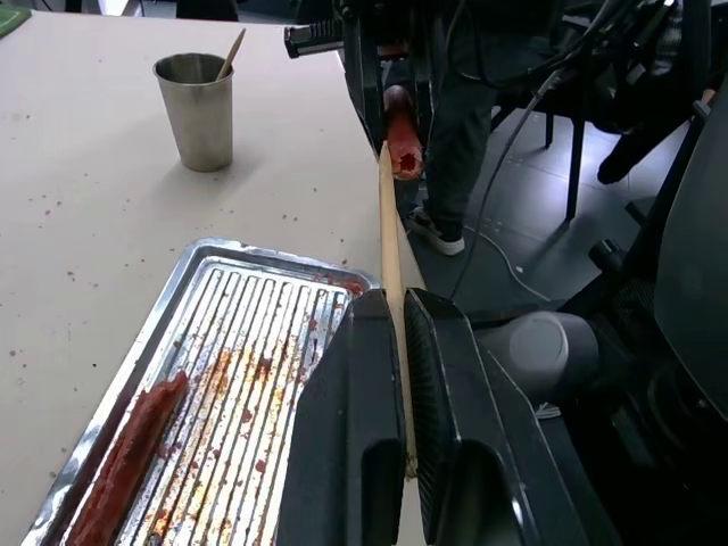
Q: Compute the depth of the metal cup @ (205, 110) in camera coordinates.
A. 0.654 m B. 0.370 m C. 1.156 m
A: B
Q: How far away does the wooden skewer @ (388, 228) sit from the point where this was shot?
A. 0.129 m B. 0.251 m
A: A
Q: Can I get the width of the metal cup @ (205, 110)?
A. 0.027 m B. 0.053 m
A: B
